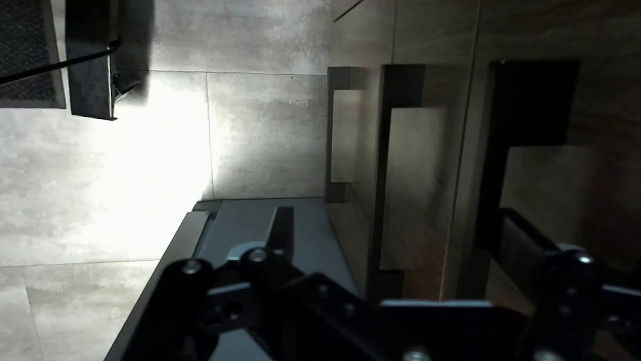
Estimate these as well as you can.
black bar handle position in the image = [533, 102]
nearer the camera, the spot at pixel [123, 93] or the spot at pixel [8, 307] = the spot at pixel [123, 93]
